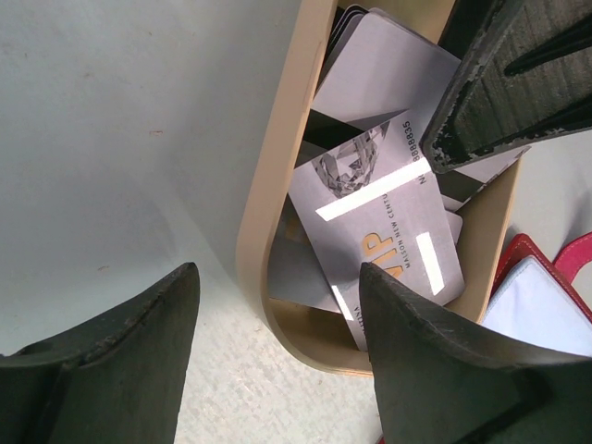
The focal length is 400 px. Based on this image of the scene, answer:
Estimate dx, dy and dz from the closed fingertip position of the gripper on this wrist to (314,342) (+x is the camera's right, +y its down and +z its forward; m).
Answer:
(0.014, 0.026, -0.004)

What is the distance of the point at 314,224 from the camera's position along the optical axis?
0.482 ft

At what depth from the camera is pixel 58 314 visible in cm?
14.2

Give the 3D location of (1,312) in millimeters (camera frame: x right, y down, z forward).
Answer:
(-104, 32, 135)

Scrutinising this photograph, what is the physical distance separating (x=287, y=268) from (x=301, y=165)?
0.125 ft

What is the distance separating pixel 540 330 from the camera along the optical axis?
0.747 ft

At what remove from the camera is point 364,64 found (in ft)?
0.447

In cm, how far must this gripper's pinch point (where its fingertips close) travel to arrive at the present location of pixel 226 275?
2.8

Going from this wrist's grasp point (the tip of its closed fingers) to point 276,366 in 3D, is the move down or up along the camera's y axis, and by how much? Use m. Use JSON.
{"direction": "down", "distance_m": 0.047}

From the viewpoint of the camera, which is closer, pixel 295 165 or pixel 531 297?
pixel 295 165

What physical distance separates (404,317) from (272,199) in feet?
0.193

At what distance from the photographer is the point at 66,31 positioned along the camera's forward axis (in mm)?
136

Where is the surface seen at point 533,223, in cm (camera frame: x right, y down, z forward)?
(13.9, 0.1, 23.6)

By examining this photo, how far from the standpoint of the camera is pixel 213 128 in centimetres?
15.9

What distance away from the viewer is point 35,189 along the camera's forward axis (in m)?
0.136

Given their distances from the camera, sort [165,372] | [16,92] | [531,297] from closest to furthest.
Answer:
[165,372]
[16,92]
[531,297]

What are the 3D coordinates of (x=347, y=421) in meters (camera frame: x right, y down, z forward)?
(0.025, 0.098, 0.196)

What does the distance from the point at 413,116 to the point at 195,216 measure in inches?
3.60

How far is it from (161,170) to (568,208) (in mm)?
239

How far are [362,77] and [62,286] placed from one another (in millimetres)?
131

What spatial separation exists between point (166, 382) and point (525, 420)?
0.084m

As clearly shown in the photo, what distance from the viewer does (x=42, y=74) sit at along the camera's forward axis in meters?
0.134

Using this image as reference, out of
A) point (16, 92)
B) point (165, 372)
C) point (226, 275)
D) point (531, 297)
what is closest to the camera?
point (165, 372)

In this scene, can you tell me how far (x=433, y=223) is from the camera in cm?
16.2

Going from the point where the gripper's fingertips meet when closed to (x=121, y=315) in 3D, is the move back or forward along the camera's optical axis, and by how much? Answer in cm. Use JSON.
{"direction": "back", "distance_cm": 5.7}

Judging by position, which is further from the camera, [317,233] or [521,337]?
[521,337]

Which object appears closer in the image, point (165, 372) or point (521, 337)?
point (165, 372)
